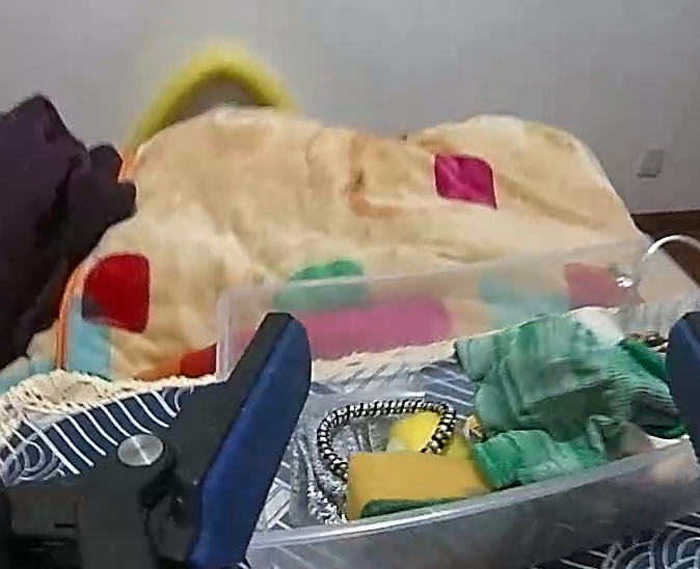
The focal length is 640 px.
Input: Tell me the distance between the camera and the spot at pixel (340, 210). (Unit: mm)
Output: 761
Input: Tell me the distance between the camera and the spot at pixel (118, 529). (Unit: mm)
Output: 79
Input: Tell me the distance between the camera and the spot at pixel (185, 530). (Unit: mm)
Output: 84
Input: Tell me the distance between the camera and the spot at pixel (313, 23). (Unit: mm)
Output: 1465
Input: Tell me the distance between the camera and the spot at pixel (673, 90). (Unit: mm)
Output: 1702
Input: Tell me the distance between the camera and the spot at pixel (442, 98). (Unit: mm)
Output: 1615
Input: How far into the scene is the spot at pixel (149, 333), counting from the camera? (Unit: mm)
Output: 634
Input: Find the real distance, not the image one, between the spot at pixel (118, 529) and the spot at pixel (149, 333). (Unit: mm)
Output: 582
